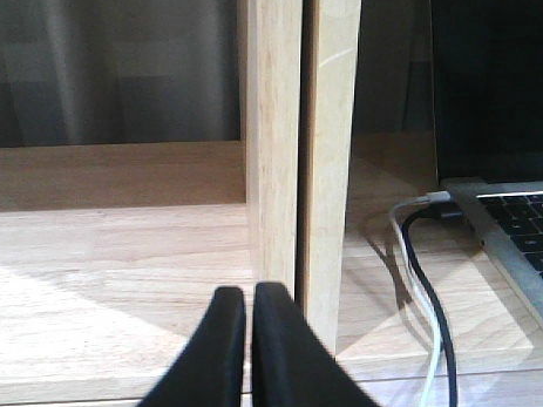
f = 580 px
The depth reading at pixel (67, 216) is 450 mm.
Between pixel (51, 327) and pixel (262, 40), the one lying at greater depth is pixel (51, 327).
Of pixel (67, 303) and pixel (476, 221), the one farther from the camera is pixel (476, 221).
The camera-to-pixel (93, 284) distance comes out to 377 mm.
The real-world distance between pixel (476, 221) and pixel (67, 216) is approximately 307 mm.
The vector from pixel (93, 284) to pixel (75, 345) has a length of 55 mm.
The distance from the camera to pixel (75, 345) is 330 mm.
